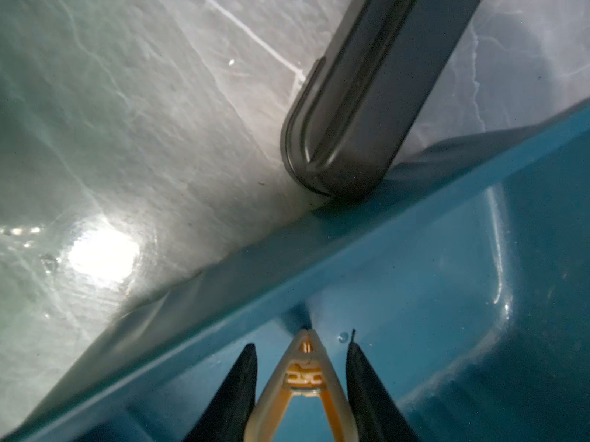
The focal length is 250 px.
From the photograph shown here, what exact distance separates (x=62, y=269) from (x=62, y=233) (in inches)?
0.55

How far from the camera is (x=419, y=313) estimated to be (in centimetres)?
14.7

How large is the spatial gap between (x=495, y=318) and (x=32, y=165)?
249mm

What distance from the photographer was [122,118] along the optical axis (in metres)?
0.094

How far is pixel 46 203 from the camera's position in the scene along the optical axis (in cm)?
9.5

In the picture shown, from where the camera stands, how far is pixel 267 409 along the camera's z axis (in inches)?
2.95

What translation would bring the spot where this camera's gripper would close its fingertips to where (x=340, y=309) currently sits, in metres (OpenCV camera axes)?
(0.021, -0.005, 0.037)

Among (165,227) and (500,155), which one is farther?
(165,227)

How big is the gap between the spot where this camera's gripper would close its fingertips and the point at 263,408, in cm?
2.6

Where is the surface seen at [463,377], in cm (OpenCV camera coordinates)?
(11.0, 9.5, 15.9)

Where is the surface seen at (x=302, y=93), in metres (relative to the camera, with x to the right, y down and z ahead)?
(0.003, -0.051, 0.105)

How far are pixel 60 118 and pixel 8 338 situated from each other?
0.279ft

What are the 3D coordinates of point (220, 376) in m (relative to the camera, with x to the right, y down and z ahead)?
(-0.037, 0.073, 0.127)

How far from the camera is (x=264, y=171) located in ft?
0.361

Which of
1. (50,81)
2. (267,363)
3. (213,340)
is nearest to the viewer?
(213,340)

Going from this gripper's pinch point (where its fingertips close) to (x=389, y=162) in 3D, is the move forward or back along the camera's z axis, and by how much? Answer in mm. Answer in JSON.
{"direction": "back", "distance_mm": 17}

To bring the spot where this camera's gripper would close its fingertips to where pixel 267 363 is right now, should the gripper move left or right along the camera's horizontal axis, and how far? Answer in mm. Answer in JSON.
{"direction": "left", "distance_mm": 18}

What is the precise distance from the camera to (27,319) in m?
0.103

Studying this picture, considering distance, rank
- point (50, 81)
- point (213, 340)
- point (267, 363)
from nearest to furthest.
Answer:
point (213, 340)
point (50, 81)
point (267, 363)

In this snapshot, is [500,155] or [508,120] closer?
[500,155]

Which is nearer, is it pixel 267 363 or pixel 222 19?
pixel 222 19

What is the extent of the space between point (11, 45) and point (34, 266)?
0.237 ft

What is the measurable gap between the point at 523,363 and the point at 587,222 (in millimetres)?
93

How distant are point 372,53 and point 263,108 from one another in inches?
1.86

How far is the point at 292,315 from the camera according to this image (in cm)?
12.8

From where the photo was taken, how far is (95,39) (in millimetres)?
87

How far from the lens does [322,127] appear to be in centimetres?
8.2
